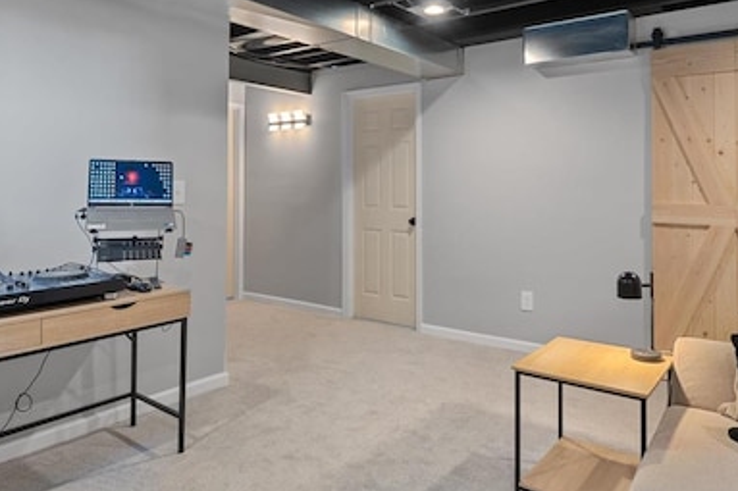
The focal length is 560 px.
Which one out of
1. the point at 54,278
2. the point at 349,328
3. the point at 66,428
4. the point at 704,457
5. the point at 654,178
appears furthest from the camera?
the point at 349,328

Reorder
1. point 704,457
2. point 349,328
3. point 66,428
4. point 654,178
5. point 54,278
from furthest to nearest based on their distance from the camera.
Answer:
point 349,328
point 654,178
point 66,428
point 54,278
point 704,457

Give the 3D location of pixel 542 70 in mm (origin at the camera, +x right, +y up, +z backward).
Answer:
(1317, 1329, -4046)

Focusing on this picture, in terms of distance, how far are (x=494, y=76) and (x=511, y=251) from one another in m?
1.41

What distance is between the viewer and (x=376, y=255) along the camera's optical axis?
17.4 ft

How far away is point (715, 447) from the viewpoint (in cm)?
179

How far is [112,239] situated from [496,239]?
109 inches

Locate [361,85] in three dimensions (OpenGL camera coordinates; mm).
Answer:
(-64, 1527, -5215)

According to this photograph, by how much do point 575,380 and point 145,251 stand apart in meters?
2.18

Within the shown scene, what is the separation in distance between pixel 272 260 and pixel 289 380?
2.45 m

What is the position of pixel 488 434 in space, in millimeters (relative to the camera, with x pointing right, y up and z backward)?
(629, -969, -2960)

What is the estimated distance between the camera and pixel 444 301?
15.8ft

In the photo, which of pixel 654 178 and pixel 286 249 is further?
pixel 286 249

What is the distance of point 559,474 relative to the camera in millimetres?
2337

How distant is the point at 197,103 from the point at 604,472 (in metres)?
2.94

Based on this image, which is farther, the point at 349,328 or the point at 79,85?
the point at 349,328

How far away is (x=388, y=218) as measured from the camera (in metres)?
5.18

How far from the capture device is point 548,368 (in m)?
2.17

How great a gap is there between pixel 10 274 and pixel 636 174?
12.1 ft

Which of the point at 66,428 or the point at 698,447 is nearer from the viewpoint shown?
the point at 698,447

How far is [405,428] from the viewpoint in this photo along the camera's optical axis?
10.0 feet

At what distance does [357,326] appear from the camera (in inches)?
205

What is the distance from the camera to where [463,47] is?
442 cm
